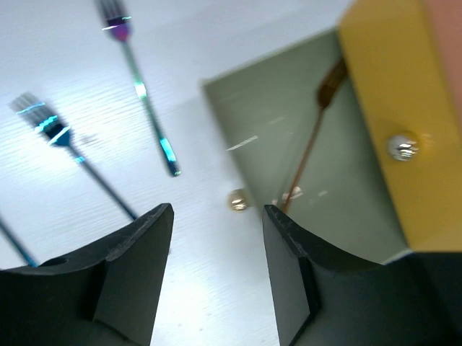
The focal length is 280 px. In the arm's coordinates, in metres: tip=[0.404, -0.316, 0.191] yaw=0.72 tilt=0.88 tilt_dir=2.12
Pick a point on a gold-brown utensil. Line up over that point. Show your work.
Gold-brown utensil: at (307, 154)
Where the gripper would land: (193, 189)
Gap right in the image ≈ 0.132 m
Gap up in the image ≈ 0.040 m
Image right, in the arm's axes = (cos(yaw), sin(yaw)) = (cos(0.72), sin(0.72)) = (0.752, 0.659)
Image up, in the arm's axes = (-sin(yaw), cos(yaw)) = (-0.659, 0.752)
Move = gap right · image right + gap up · image up = 0.132 · (0.752, 0.659) + 0.040 · (-0.659, 0.752) = (0.073, 0.117) m
New position = tip + move = (0.404, -0.316) + (0.073, 0.117) = (0.477, -0.199) m
Length of the move = √(0.073² + 0.117²) = 0.138 m
Lined up before moving (within 0.02 m)? 0.138 ≥ 0.02, so no
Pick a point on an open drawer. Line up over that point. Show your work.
Open drawer: at (361, 195)
Where the gripper would land: (193, 189)
Gap right in the image ≈ 0.204 m
Gap up in the image ≈ -0.010 m
Image right, in the arm's axes = (cos(yaw), sin(yaw)) = (cos(0.72), sin(0.72)) = (0.752, 0.659)
Image up, in the arm's axes = (-sin(yaw), cos(yaw)) = (-0.659, 0.752)
Move = gap right · image right + gap up · image up = 0.204 · (0.752, 0.659) + (-0.010) · (-0.659, 0.752) = (0.160, 0.127) m
New position = tip + move = (0.404, -0.316) + (0.160, 0.127) = (0.564, -0.189) m
Length of the move = √(0.160² + 0.127²) = 0.204 m
Lined up before moving (within 0.02 m)? 0.204 ≥ 0.02, so no
